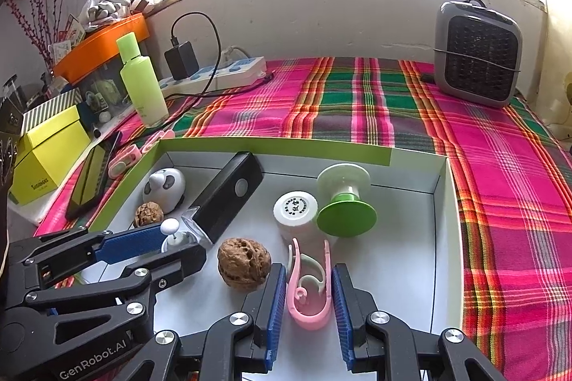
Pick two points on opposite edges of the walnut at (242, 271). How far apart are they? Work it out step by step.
True size ≈ 2.7 cm
Edges: (240, 289), (246, 239)
Apparent size = sqrt((246 - 240)^2 + (289 - 239)^2) = 50 px
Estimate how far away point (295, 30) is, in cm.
41.5
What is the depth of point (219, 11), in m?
0.389
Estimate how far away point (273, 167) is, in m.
0.184
